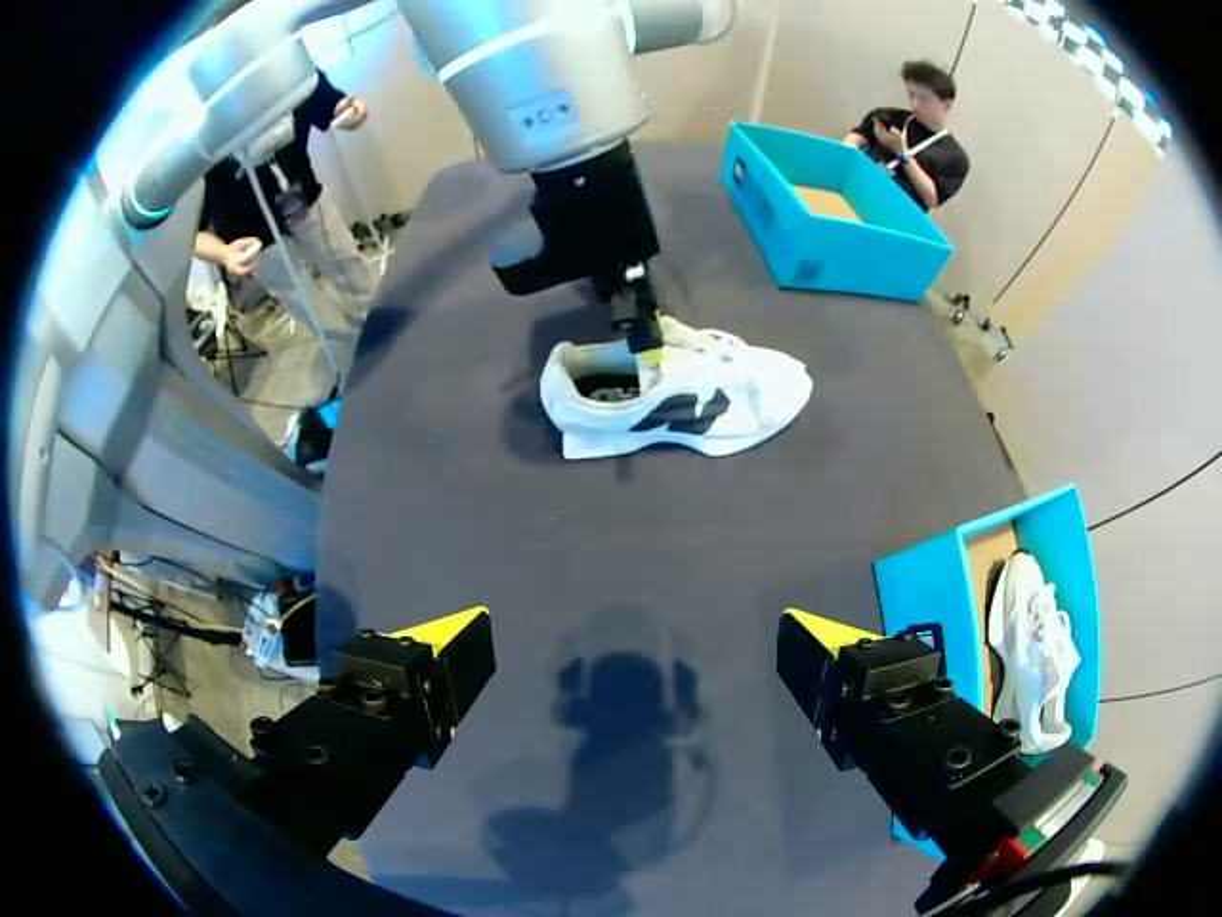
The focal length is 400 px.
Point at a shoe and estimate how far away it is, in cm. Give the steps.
Position in the image: (728, 392)
Edges: (675, 323), (678, 443)
Size in pixels = sqrt((678 - 675)^2 + (443 - 323)^2) = 120 px
True size: about 12.1 cm
Distance from the camera = focal length * true size / size in pixels = 400 * 12.1 / 120 = 40.3 cm
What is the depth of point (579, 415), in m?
0.360
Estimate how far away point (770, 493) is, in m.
0.414
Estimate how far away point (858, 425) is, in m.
0.451
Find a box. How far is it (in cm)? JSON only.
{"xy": [833, 224], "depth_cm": 41.6}
